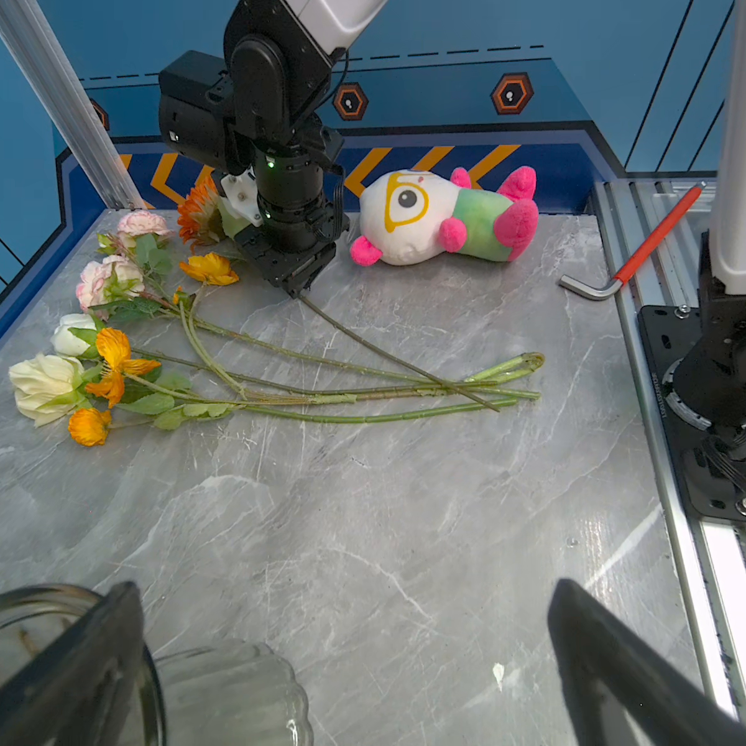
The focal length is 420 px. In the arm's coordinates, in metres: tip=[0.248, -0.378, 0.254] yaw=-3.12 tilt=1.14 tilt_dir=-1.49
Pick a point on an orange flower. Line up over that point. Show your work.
Orange flower: at (110, 340)
Where the gripper would land: (391, 682)
Error right in the image ~ -0.236 m
Error up in the image ~ 0.243 m
Image right, in the arm's axes = (cos(yaw), sin(yaw)) = (cos(-3.12), sin(-3.12)) = (-1.000, -0.022)
Image up, in the arm's axes = (-sin(yaw), cos(yaw)) = (0.022, -1.000)
Move = error right * image right + error up * image up = -0.236 * (-1.000, -0.022) + 0.243 * (0.022, -1.000) = (0.241, -0.238) m
Target = tip + move = (0.248, -0.378) + (0.241, -0.238) = (0.489, -0.616) m
Distance to move = sqrt(0.241**2 + (-0.238)**2) = 0.339 m
Lined up to begin with (within 0.02 m)? 0.339 >= 0.02, so no
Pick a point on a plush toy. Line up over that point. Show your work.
Plush toy: at (426, 216)
Where the gripper would land: (391, 682)
Error right in the image ~ 0.070 m
Error up in the image ~ 0.373 m
Image right, in the arm's axes = (cos(yaw), sin(yaw)) = (cos(-3.12), sin(-3.12)) = (-1.000, -0.022)
Image up, in the arm's axes = (-sin(yaw), cos(yaw)) = (0.022, -1.000)
Move = error right * image right + error up * image up = 0.070 * (-1.000, -0.022) + 0.373 * (0.022, -1.000) = (-0.062, -0.375) m
Target = tip + move = (0.248, -0.378) + (-0.062, -0.375) = (0.186, -0.753) m
Distance to move = sqrt((-0.062)**2 + (-0.375)**2) = 0.380 m
Lined up to begin with (within 0.02 m)? 0.380 >= 0.02, so no
